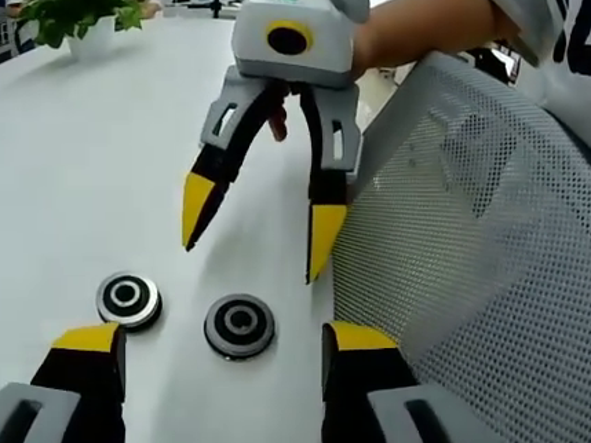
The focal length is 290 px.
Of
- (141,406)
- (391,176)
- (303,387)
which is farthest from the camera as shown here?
(391,176)

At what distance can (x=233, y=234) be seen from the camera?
243 mm

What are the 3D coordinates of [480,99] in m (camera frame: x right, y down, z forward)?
(0.163, -0.095, 0.197)

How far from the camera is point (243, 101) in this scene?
0.186 m

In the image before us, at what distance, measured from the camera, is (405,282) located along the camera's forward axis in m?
0.217

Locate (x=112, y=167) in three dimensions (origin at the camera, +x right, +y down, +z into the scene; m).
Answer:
(-0.198, -0.058, 0.270)

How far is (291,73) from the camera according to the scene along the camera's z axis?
0.569 ft

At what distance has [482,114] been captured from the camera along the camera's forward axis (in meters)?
0.195

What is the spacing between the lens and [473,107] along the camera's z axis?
0.204 metres

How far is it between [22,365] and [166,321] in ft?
0.368

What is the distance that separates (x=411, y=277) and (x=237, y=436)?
0.165 metres

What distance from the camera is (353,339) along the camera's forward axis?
9.9 centimetres

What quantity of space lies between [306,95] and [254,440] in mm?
224

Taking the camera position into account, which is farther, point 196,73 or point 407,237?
point 196,73

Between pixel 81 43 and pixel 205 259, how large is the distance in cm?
76.8

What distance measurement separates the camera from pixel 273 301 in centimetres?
20.6

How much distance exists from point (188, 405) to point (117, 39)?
1.194 m

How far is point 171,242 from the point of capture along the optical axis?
221mm

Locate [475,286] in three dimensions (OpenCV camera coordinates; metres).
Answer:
(0.127, 0.047, 0.172)

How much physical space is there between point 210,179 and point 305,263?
10.5 centimetres

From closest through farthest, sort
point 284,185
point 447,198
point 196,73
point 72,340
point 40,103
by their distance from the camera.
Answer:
1. point 72,340
2. point 447,198
3. point 284,185
4. point 40,103
5. point 196,73

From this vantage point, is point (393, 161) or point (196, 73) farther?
point (196, 73)

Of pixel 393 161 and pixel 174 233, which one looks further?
pixel 393 161
